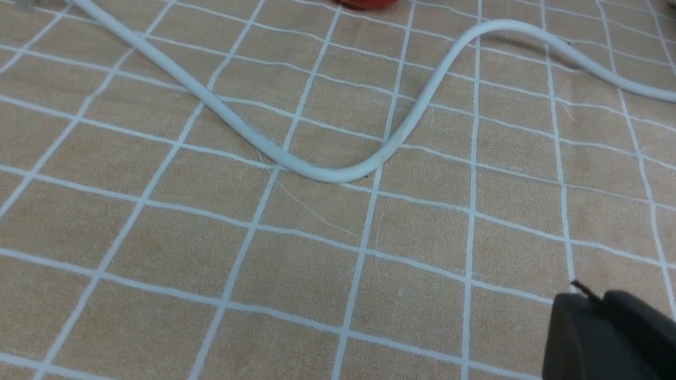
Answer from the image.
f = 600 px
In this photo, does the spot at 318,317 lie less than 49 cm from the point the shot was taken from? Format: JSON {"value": true}
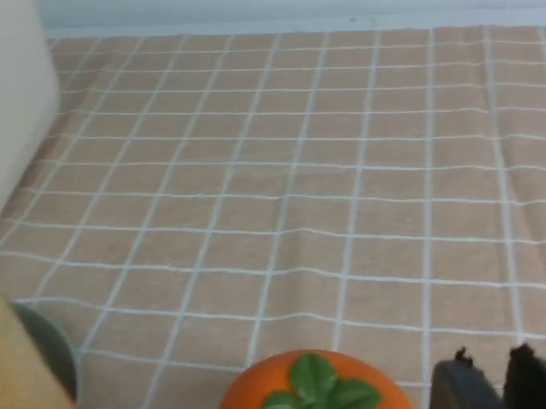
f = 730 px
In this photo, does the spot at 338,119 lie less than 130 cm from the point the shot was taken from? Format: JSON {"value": true}
